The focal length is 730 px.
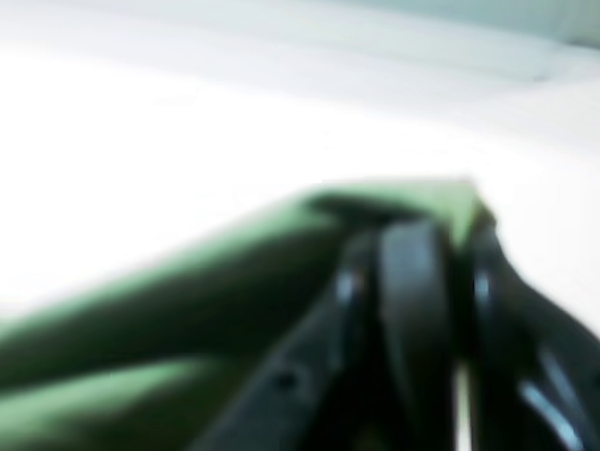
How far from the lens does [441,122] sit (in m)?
0.499

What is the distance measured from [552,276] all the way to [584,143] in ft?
0.411

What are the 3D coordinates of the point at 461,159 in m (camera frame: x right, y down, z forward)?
(0.107, -0.043, 0.474)

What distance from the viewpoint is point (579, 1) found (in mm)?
547

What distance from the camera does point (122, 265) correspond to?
42.1 centimetres

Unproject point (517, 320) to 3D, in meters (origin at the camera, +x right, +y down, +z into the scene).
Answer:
(0.027, 0.012, 0.088)

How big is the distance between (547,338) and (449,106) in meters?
0.444

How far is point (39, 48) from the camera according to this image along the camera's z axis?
1.819 ft

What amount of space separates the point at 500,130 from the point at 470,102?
0.109ft

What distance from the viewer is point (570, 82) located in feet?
1.735

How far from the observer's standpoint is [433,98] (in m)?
0.517

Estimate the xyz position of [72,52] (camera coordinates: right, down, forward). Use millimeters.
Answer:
(-147, -113, 552)

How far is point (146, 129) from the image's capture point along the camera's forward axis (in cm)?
49.7

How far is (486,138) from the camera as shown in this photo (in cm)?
48.8

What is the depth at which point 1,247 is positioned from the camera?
0.434m
